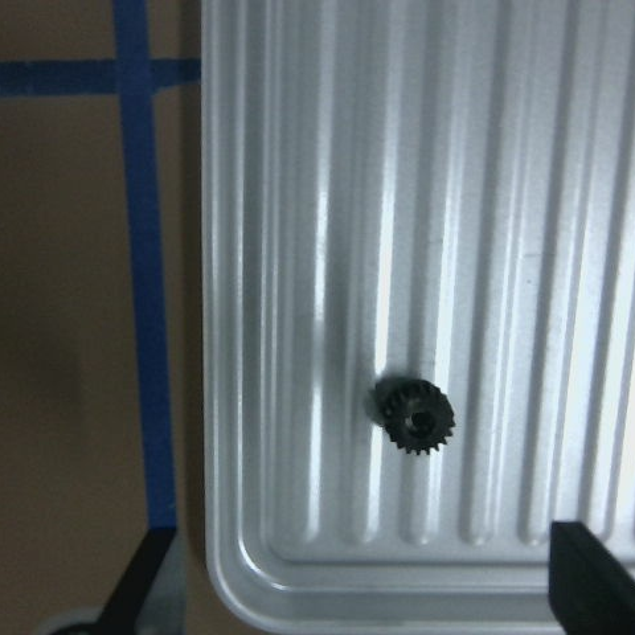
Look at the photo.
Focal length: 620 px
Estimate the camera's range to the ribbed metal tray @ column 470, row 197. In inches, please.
About 7.4 in from the camera.
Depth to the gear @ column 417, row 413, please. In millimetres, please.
It's roughly 194 mm from the lens.
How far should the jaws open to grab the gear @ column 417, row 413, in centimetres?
I'd estimate 2.1 cm.
